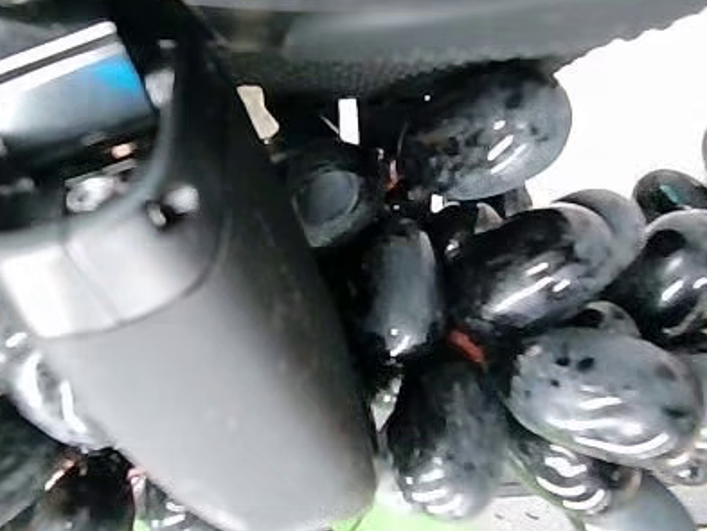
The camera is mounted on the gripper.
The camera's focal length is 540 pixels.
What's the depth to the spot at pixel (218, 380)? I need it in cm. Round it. Approximately 7 cm.
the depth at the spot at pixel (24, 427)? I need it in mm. Roughly 83 mm from the viewpoint.
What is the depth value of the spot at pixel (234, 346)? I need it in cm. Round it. Roughly 6 cm from the viewpoint.
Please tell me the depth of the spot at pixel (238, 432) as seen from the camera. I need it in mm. It's roughly 72 mm from the lens.
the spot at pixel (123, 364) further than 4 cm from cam Yes.
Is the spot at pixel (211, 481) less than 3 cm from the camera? No.
